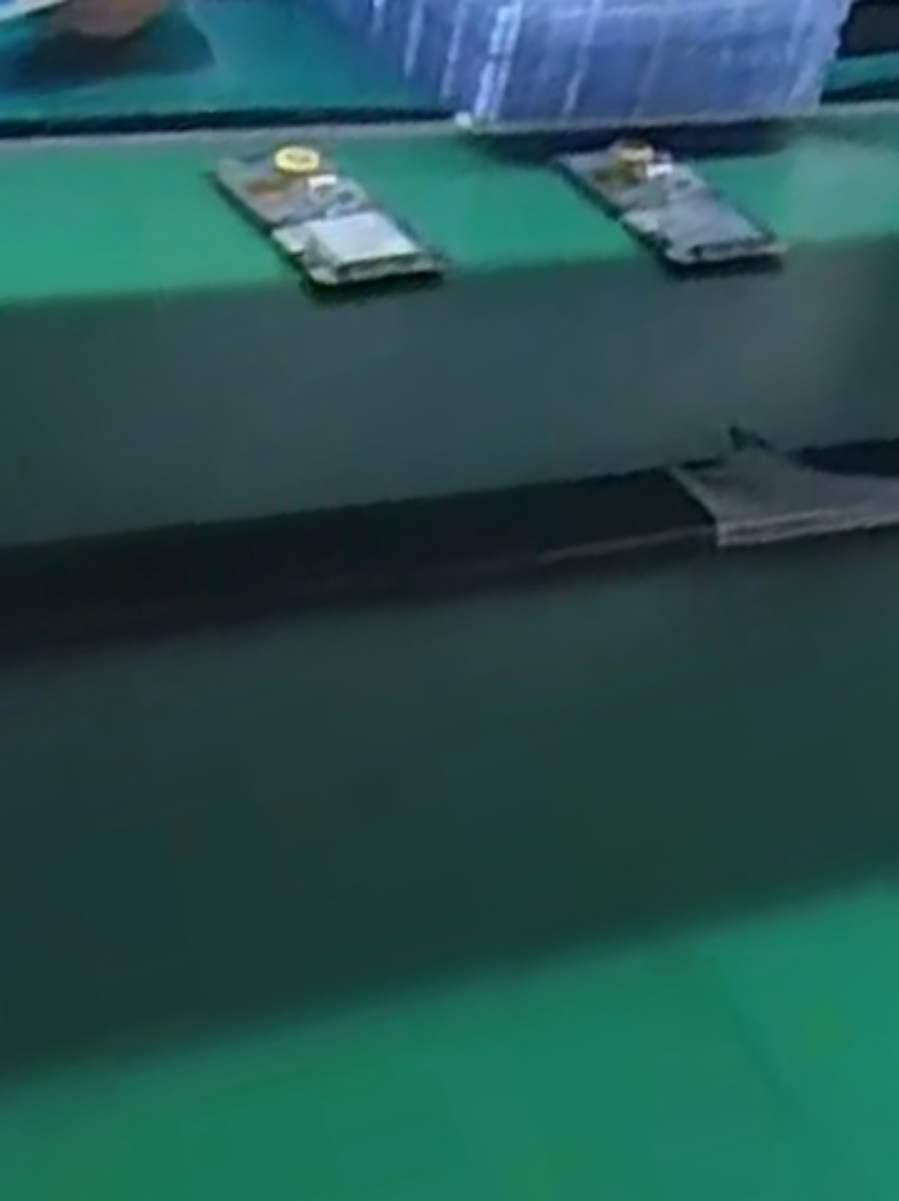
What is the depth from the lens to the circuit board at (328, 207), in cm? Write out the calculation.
Edges: (213, 170), (443, 269)
Physical size across the line of sight ≈ 11.3 cm
Apparent size = √((443 − 213)² + (269 − 170)²) = 250 px
Focal length ≈ 1860 px
Depth = focal length × physical size ÷ apparent size = 1860 × 11.3 ÷ 250 = 84.1 cm
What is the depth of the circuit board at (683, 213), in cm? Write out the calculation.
Edges: (557, 160), (781, 254)
Physical size across the line of sight ≈ 11.8 cm
Apparent size = √((781 − 557)² + (254 − 160)²) = 243 px
Depth = focal length × physical size ÷ apparent size = 1860 × 11.8 ÷ 243 = 90.3 cm
